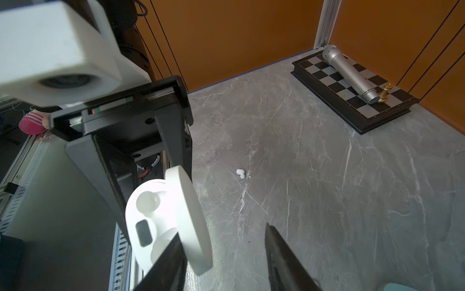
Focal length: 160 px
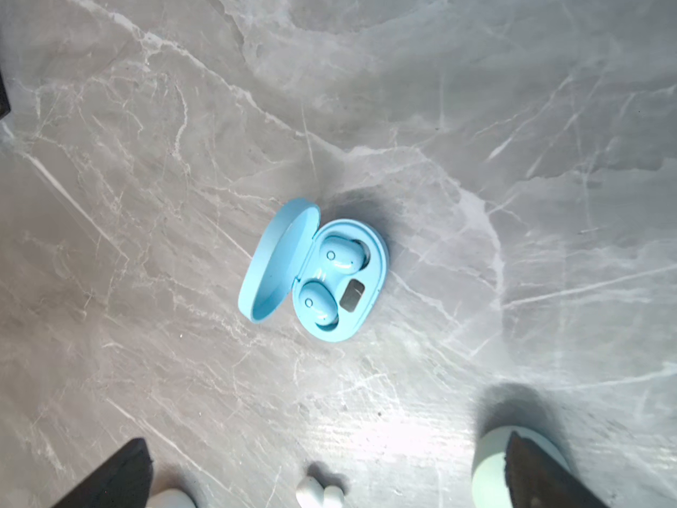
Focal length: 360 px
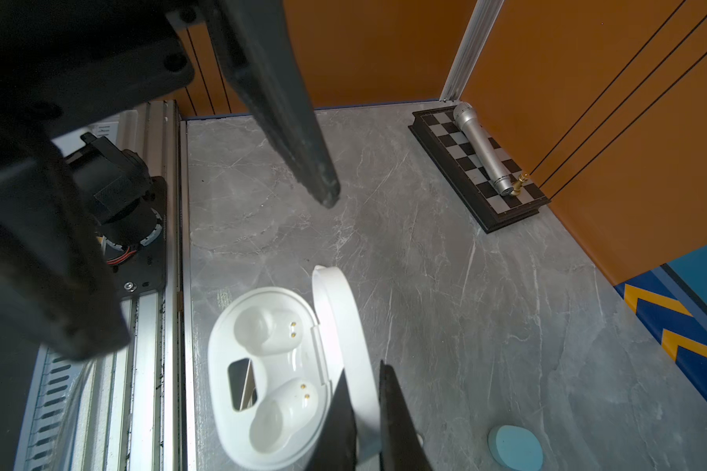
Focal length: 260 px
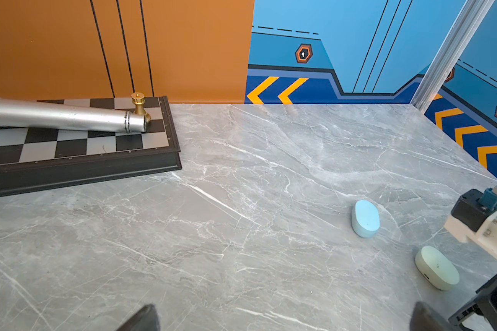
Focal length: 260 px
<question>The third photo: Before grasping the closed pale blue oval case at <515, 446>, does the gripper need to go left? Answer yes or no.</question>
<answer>no</answer>
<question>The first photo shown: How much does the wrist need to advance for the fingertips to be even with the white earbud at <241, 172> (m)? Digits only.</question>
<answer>0.275</answer>
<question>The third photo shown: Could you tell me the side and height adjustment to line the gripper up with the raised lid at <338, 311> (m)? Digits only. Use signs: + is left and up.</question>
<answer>0.010, 0.029</answer>
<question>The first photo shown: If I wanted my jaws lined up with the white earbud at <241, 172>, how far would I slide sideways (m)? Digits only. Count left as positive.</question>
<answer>-0.032</answer>
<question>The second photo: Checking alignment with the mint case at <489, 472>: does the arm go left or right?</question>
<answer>right</answer>
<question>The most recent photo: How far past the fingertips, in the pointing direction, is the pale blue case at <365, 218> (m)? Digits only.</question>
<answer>0.271</answer>
